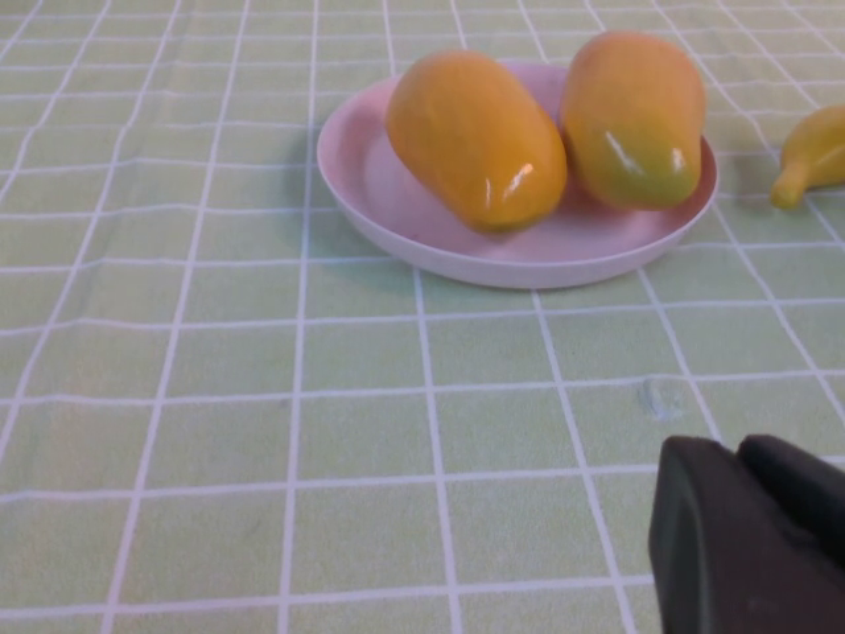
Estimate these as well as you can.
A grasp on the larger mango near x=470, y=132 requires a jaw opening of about 6.3 centimetres.
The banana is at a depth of 37.1 centimetres.
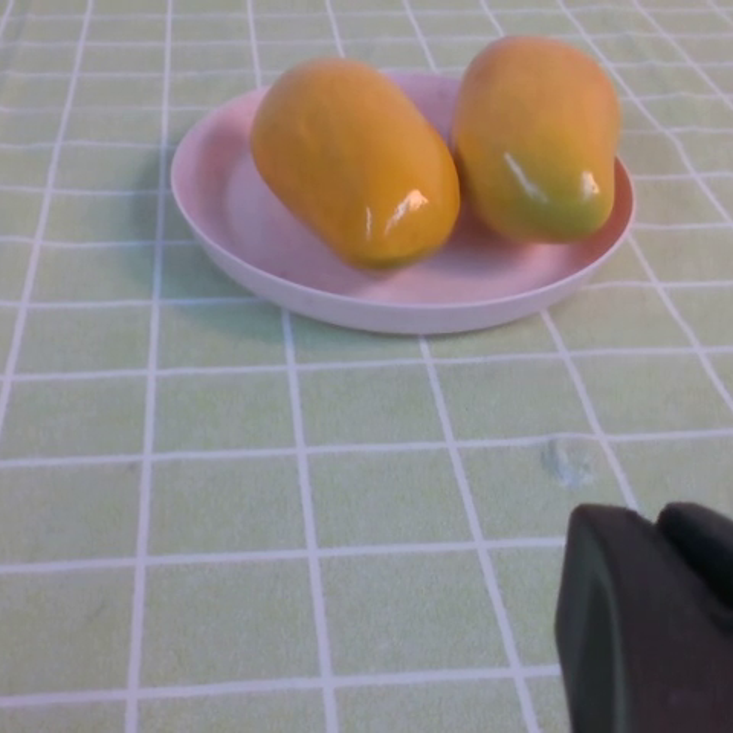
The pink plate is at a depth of 35.4 centimetres.
